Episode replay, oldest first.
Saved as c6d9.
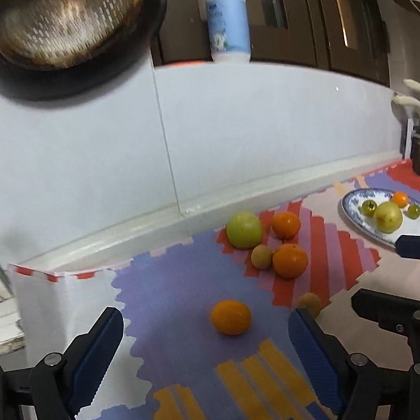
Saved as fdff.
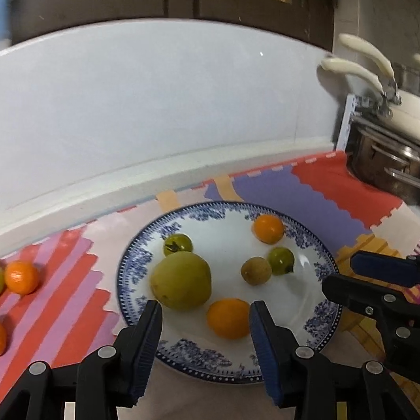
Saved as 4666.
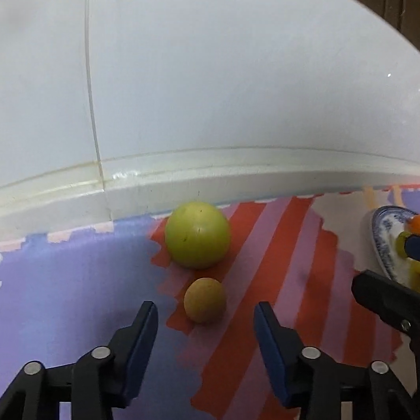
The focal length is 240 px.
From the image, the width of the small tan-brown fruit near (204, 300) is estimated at 2.7 cm.
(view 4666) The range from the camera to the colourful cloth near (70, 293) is 15.6 cm.
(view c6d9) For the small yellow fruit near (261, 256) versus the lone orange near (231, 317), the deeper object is the small yellow fruit.
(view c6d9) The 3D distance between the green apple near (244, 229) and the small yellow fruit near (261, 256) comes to 4.6 cm.
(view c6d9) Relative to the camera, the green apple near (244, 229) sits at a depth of 30.4 cm.
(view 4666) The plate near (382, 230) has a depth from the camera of 22.3 cm.
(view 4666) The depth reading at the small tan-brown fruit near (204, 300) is 14.2 cm.
